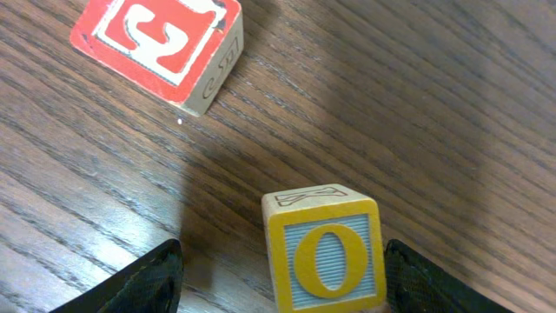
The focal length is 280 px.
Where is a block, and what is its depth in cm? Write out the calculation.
Pixel: (321, 217)
Endpoints: (269, 255), (381, 244)
Span in pixels = √((381 - 269)² + (255 - 244)²) = 113 px
True span ≈ 2.9 cm
Distance = focal length · true span / span in pixels = 280 · 2.9 / 113 = 7.2 cm
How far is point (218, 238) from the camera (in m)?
0.100
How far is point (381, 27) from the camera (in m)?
0.103
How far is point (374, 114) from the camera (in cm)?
10.4
